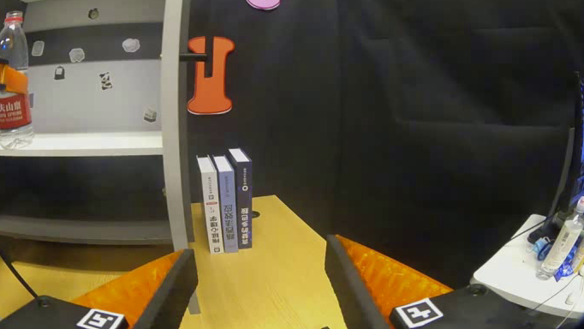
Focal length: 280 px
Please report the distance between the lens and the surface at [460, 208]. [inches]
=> Depth: 31.9 inches.
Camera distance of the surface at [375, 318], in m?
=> Looks like 0.079 meters.
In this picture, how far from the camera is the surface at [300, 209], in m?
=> 1.150 meters from the camera.
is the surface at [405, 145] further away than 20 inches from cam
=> Yes.
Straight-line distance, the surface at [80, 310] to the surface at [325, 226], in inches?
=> They're about 48.2 inches apart.
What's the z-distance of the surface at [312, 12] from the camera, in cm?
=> Maybe 97.2 centimeters.
